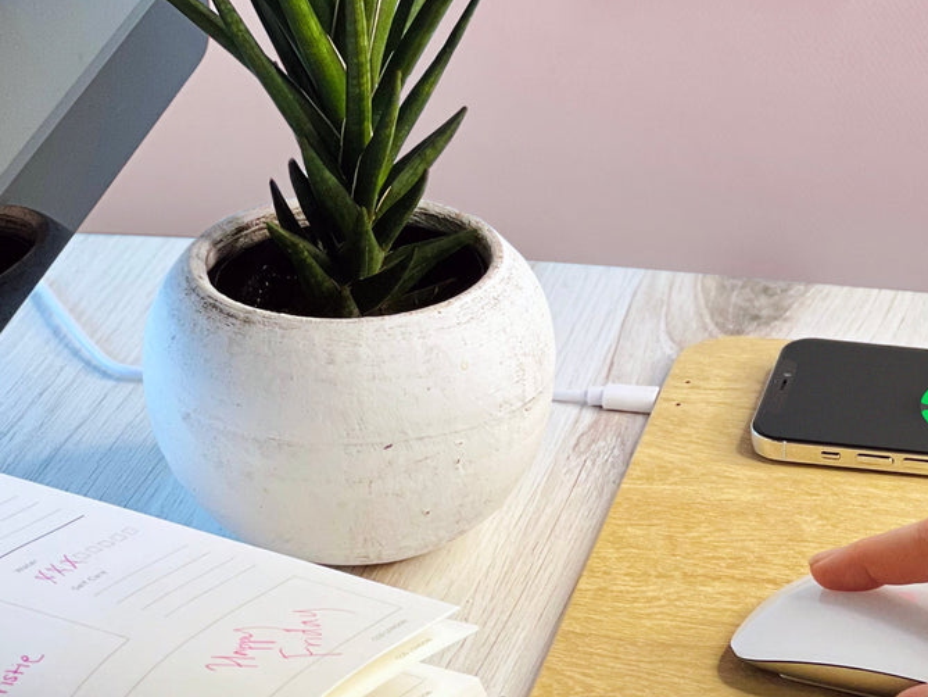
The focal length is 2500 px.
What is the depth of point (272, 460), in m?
0.719
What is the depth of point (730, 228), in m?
1.147
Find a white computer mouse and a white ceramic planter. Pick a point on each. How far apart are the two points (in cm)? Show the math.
White computer mouse: pixel (898, 639), depth ≈ 69.0 cm
White ceramic planter: pixel (348, 404), depth ≈ 71.1 cm
Offset across the image ≈ 16.8 cm
Depth offset = 71.1 − 69.0 = 2.1 cm
Straight-line distance = √(offset across the image² + depth offset²) = √(16.8² + 2.1²) = 16.9 cm
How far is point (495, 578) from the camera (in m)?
0.761
